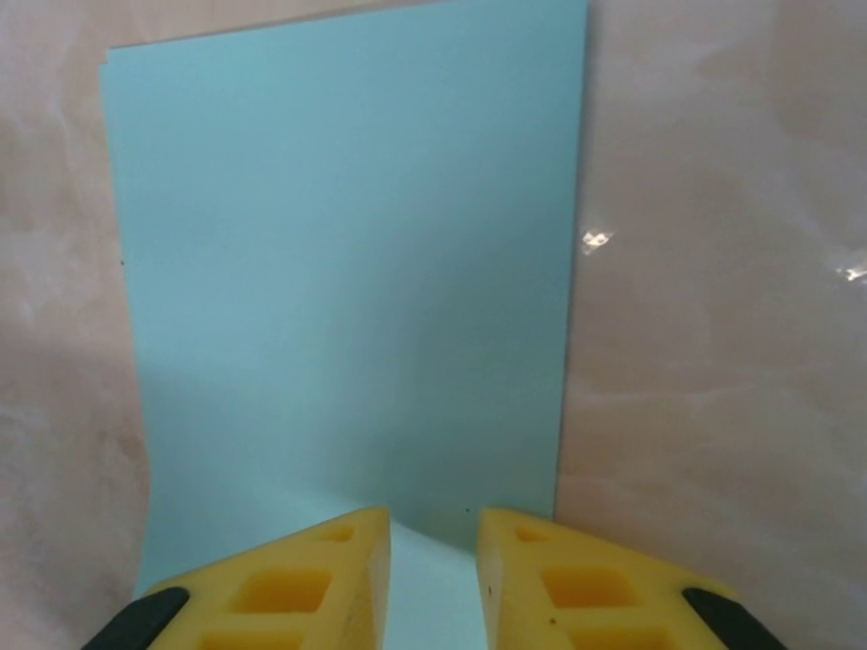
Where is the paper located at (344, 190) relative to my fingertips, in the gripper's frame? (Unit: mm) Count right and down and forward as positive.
(-15, -55, 20)
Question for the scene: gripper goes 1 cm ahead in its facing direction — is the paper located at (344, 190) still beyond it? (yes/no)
Yes
